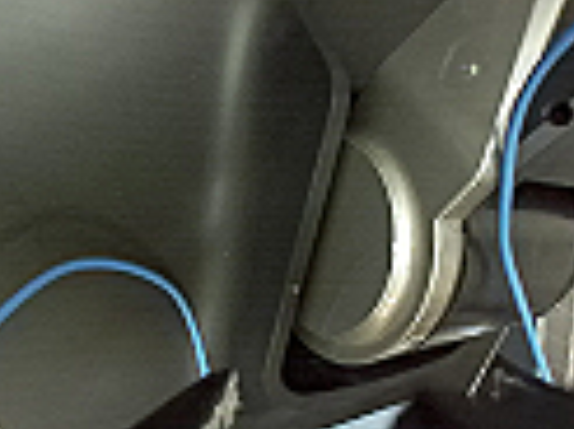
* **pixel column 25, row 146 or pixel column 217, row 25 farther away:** pixel column 217, row 25
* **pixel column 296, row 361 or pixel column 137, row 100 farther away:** pixel column 296, row 361
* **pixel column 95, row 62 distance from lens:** 6.5 in
